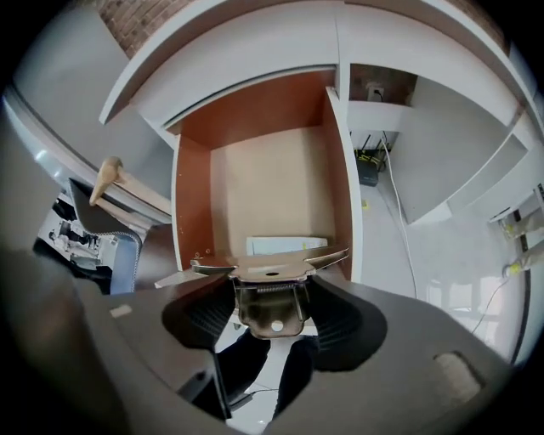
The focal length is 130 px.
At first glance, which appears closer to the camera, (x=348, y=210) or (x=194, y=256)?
(x=348, y=210)

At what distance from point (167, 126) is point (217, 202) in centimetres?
18.6

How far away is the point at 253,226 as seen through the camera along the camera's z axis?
260mm

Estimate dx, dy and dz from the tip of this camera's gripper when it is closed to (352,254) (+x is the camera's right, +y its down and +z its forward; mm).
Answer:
(96, -8, 18)

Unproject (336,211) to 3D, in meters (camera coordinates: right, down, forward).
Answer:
(0.109, -0.002, 0.203)

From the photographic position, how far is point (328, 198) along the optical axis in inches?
8.79

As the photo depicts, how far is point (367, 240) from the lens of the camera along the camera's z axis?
1.804 ft

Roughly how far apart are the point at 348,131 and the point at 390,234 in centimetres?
69.3

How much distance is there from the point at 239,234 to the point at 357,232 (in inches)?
8.61

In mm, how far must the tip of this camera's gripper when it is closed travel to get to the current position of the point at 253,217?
163

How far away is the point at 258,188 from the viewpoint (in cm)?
25.6

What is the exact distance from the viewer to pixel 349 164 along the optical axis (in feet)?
0.402

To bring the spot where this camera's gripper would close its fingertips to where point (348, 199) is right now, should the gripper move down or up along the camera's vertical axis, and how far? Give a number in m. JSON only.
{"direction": "up", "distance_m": 0.069}

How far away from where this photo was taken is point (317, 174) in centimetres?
22.8

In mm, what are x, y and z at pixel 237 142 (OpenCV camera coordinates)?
(-76, -162, 267)

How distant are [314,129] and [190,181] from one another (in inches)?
10.55

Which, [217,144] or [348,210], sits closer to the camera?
[348,210]

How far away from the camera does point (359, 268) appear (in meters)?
0.122

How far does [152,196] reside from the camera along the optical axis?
189 millimetres

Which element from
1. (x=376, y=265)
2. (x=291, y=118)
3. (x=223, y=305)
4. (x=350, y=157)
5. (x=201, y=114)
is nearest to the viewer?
(x=223, y=305)

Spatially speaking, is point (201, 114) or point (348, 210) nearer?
point (348, 210)

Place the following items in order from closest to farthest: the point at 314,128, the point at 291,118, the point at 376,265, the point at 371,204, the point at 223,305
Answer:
the point at 223,305, the point at 291,118, the point at 314,128, the point at 376,265, the point at 371,204

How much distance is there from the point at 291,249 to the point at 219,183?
0.211 meters

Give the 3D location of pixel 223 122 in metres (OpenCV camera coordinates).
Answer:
(-0.086, -0.162, 0.195)

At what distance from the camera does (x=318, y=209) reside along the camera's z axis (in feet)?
0.750

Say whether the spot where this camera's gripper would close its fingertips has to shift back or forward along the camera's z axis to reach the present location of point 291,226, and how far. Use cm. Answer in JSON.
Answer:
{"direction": "forward", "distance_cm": 13.5}

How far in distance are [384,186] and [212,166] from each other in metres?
0.848
